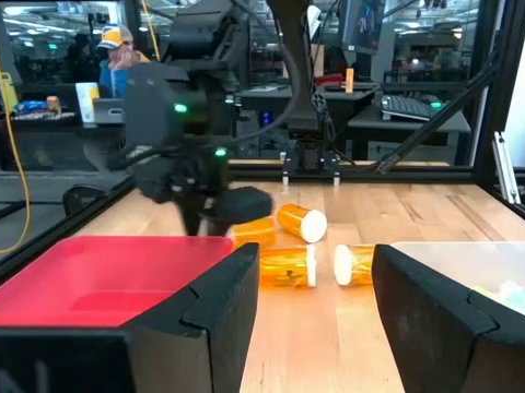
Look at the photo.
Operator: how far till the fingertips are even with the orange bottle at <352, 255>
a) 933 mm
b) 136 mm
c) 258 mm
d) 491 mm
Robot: c) 258 mm
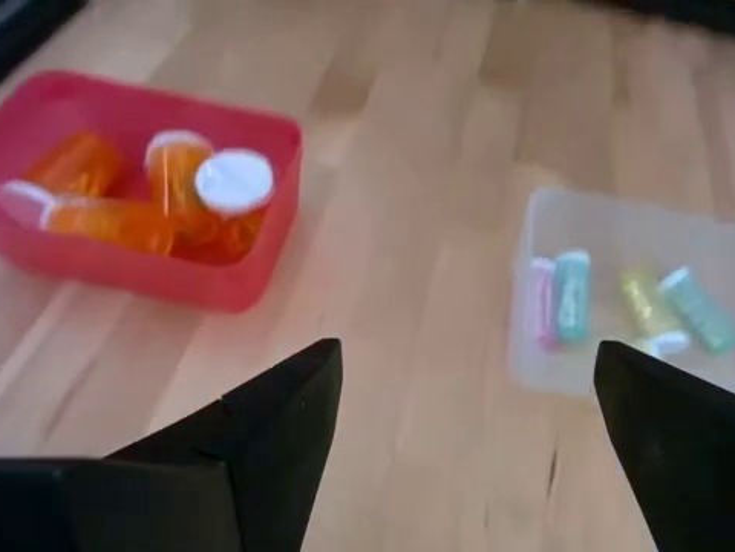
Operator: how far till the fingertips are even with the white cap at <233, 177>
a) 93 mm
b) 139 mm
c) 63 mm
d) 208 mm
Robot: d) 208 mm
